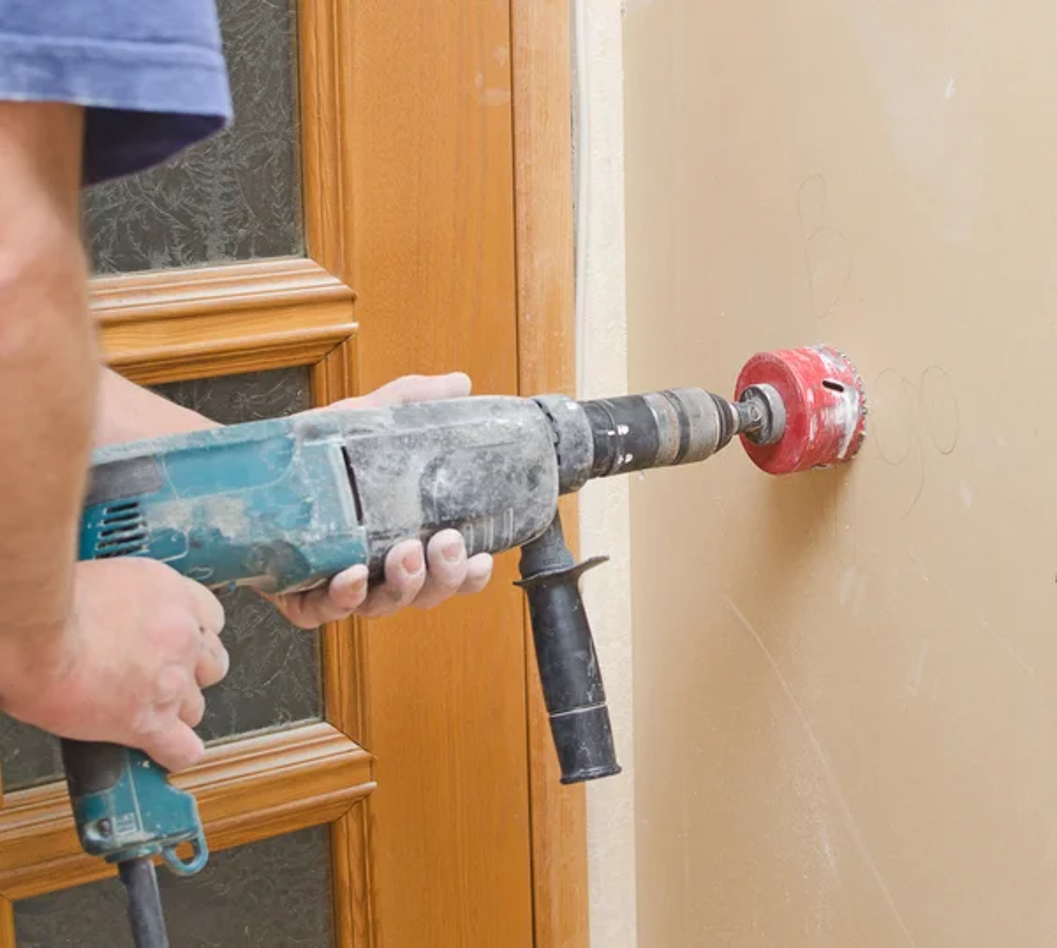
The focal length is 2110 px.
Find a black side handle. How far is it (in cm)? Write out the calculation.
Pixel: (569, 659)
Endpoints: (555, 515), (591, 779)
Size in the image = √((591 − 555)² + (779 − 515)²) = 266 px
Actual size ≈ 14.7 cm
Depth = focal length × actual size ÷ size in the image = 2110 × 14.7 ÷ 266 = 116.6 cm
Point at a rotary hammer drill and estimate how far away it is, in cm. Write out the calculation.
Pixel: (379, 504)
Endpoints: (62, 744), (830, 356)
Size in the image = √((830 − 62)² + (744 − 356)²) = 860 px
Actual size ≈ 44.3 cm
Depth = focal length × actual size ÷ size in the image = 2110 × 44.3 ÷ 860 = 108.7 cm
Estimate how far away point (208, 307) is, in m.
1.256
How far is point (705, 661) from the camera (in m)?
1.384
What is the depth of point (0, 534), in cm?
85.1
